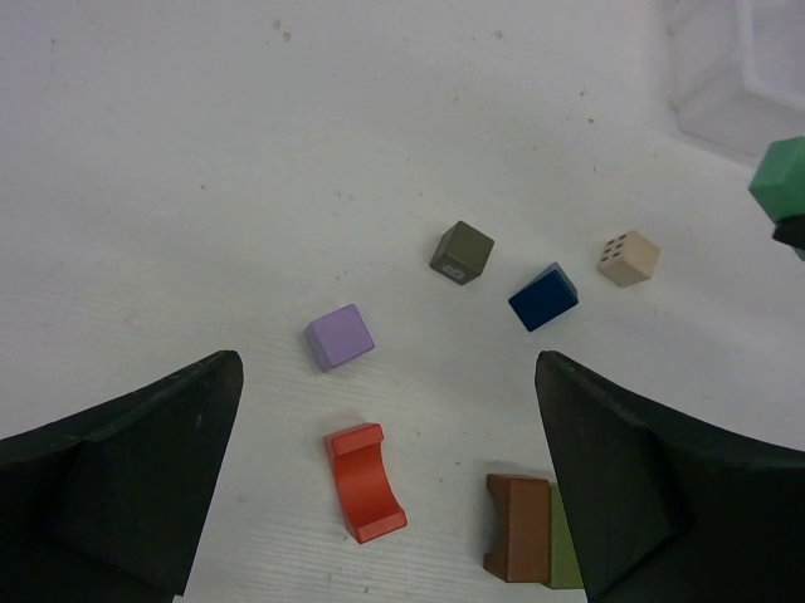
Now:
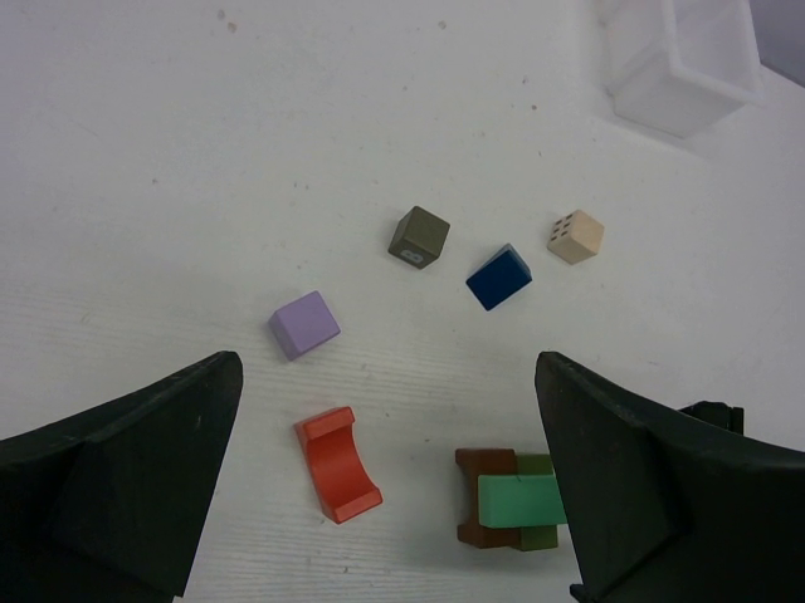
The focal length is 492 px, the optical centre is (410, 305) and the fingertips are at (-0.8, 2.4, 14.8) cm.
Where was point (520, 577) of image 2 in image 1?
out of view
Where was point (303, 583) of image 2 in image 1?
[323, 599]
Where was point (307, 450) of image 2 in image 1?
[334, 464]
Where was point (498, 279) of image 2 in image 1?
[543, 299]
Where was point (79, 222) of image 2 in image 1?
[129, 225]
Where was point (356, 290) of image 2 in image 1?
[394, 304]
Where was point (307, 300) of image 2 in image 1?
[343, 313]
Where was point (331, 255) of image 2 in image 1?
[371, 267]
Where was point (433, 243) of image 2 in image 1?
[475, 259]
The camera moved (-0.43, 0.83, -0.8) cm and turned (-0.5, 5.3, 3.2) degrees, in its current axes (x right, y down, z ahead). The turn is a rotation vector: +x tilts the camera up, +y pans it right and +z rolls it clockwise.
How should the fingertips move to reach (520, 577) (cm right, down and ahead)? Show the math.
Match in image 1: out of view, so can't triangulate
Depth ≈ 33.3 cm
Right of the camera ≈ 7.5 cm
Down from the camera ≈ 18.6 cm
Offset = (right, down, depth) - fingertips = (7.5, 18.6, 33.3) - (-0.8, 2.4, 14.8) = (8.3, 16.2, 18.5) cm
Between the fingers? no
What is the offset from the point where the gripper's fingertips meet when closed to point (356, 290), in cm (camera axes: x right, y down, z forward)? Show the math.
Match in image 1: (394, 304)
Lens distortion: small
With the camera's turn undone = (394, 304) rotated by (0.5, -5.3, -3.2) degrees = (348, 302)
Parallax in y = 302 - 290 = 12 px
Pixels from centre = 302 - 305 = -3 px
Depth = (focal length · move down - pixels from centre · move ahead) / parallax = (492 · 0.83 - (-3) · (-0.8)) / 12 = (408.36 - 2.4) / 12 = 405.96 / 12 = 33.8 cm
Right of the camera = (x - centre x) · depth / focal length = (356 - 410) · 33.8 / 492 = -3.7 cm
Down from the camera = (y - centre y) · depth / focal length = (290 - 305) · 33.8 / 492 = -1.0 cm
Offset = (right, down, depth) - fingertips = (-3.7, -1.0, 33.8) - (-0.8, 2.4, 14.8) = (-2.9, -3.4, 19.0) cm
Between the fingers? no
